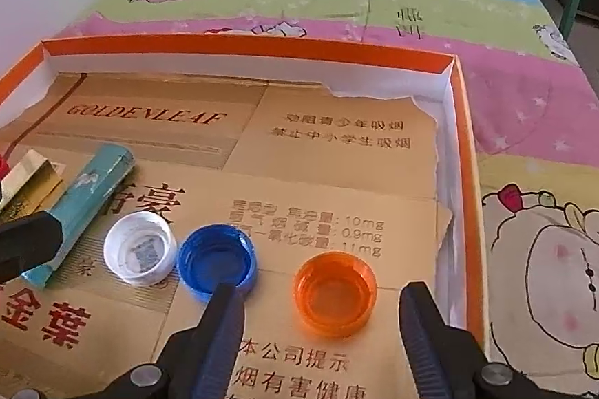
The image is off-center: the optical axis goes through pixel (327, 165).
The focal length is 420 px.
Determine the 3D coordinates of the teal lighter in the camera frame, defined as x right, y down, z forward, and express them in cm.
(-10.7, 0.9, 17.9)
